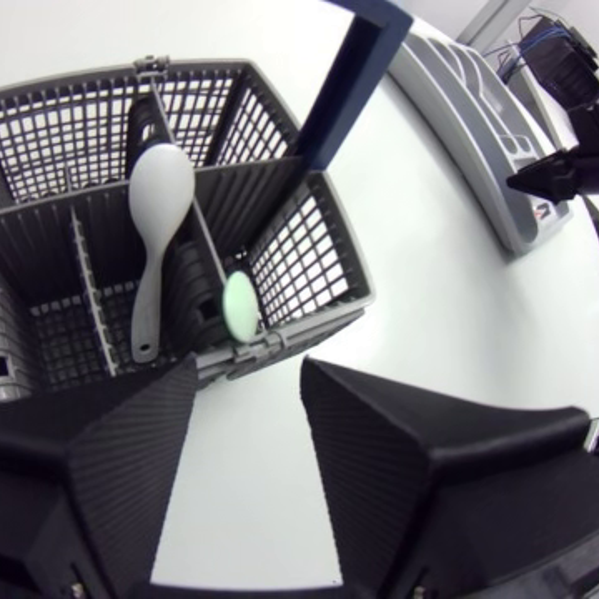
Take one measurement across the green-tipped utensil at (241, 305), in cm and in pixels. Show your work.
Actual size ~ 2.3 cm
Edges: (241, 272), (241, 341)
Size in pixels = 341 - 272 = 69 px
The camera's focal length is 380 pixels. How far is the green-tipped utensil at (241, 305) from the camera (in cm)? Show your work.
Depth = focal length * actual size / size in pixels = 380 * 2.3 / 69 = 12.7 cm
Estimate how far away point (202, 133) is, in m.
0.234
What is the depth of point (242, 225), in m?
0.215
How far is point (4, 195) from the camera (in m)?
0.179
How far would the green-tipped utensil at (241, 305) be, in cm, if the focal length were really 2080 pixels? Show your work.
Depth = focal length * actual size / size in pixels = 2080 * 2.3 / 69 = 69.3 cm
